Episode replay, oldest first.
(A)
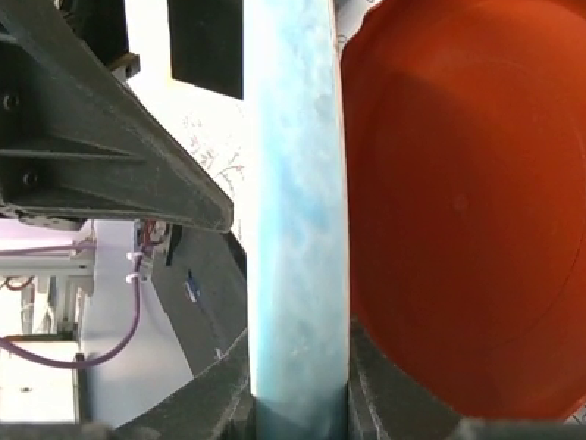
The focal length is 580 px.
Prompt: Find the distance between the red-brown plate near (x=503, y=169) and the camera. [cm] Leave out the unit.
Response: 19.7

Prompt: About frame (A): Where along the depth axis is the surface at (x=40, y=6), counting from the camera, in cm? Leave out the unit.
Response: 16.9

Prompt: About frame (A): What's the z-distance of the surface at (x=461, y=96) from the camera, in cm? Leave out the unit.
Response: 21.6

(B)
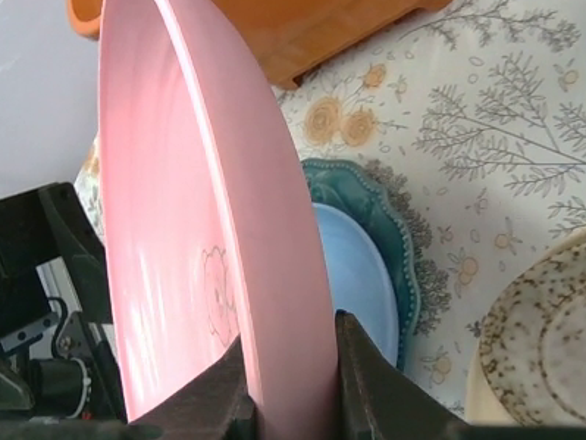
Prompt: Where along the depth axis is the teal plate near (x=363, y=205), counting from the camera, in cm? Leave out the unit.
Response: 37.6

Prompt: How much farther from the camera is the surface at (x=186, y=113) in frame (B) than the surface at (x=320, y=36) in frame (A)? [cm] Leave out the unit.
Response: 11.0

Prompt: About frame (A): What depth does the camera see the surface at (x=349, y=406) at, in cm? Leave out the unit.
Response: 8.6

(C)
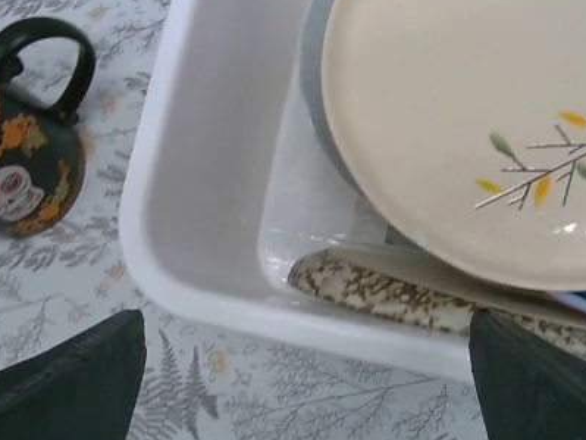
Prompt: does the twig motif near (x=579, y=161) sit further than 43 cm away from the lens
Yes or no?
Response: No

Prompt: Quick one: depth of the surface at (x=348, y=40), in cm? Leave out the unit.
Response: 28.6

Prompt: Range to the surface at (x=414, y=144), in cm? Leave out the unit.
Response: 26.2

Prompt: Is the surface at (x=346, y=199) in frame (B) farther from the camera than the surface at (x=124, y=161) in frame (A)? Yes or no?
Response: Yes

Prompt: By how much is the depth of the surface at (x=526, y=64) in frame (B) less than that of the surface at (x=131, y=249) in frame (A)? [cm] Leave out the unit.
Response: 34.5

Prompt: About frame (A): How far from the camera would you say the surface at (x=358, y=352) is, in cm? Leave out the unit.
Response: 10.9

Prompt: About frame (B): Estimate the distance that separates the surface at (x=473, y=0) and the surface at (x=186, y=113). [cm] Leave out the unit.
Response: 25.1

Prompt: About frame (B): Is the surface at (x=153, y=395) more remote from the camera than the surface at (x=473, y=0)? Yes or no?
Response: No

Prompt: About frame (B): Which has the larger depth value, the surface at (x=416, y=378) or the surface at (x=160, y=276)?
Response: surface at (x=416, y=378)

